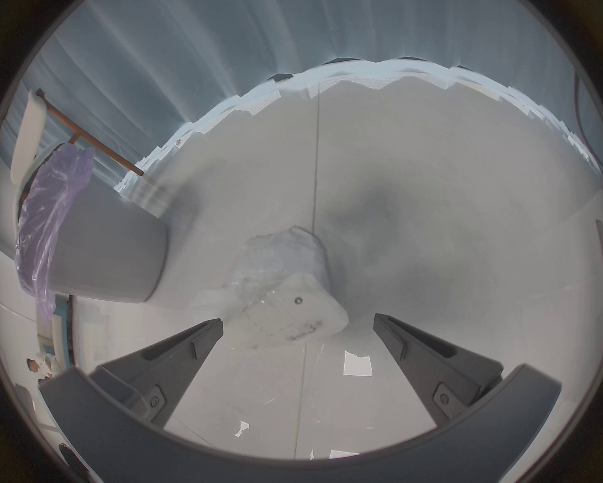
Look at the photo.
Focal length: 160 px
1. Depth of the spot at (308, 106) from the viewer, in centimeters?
About 27.4 cm from the camera.
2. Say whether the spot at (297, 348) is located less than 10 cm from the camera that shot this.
No
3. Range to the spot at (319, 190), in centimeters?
18.6 cm, roughly.
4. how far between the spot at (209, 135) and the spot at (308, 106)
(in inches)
Roughly 12.2 in.
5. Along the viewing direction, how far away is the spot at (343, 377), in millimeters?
112 mm from the camera.
